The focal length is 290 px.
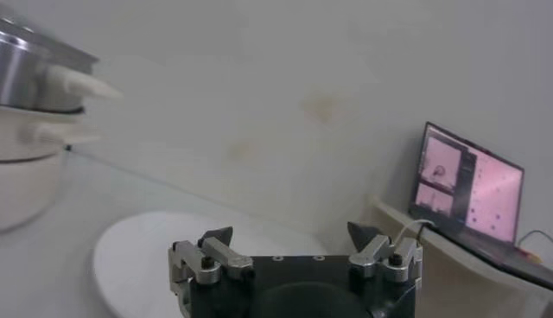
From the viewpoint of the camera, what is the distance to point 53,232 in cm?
35.5

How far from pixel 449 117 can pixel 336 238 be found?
472 millimetres

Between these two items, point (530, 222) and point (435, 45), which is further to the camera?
point (530, 222)

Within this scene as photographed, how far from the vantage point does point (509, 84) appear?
2.692 feet

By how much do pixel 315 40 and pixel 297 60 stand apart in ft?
0.229

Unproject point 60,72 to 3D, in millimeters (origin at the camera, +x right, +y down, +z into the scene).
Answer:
(-225, -95, 291)

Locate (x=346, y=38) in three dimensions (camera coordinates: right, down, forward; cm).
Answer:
(17.5, -32.2, 72.5)

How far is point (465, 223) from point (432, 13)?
56.3 cm

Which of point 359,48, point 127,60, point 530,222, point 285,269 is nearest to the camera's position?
point 285,269

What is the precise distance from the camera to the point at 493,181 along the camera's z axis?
0.795 metres

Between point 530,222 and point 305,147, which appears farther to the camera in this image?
point 530,222

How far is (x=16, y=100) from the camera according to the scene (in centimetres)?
27.5

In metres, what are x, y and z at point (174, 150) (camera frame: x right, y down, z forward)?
(-0.253, -0.033, 0.688)

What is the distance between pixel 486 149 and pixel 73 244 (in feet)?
3.201

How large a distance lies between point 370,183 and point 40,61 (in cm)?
72.9

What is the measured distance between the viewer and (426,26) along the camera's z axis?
0.754 metres

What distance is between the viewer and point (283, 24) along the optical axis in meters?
0.694

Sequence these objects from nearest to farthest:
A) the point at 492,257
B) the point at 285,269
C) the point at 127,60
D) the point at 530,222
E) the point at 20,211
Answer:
the point at 285,269 → the point at 20,211 → the point at 492,257 → the point at 127,60 → the point at 530,222

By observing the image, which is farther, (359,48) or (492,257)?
(359,48)

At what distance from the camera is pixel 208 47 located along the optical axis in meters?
0.671

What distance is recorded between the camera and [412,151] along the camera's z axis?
804 mm

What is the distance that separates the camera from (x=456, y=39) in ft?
2.538

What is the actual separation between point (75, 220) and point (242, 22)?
541 millimetres
